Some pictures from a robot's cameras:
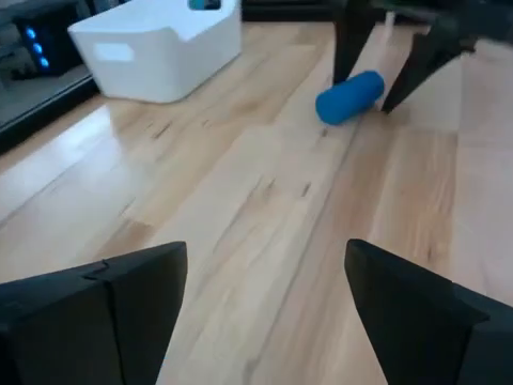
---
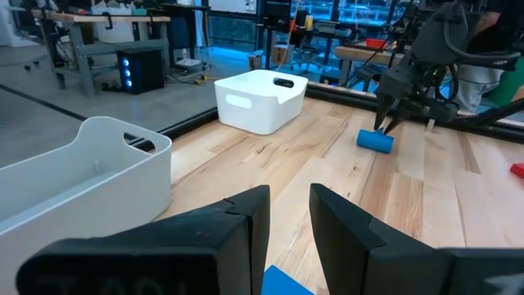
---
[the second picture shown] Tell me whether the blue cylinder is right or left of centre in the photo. Right.
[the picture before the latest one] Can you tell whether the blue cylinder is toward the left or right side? Right.
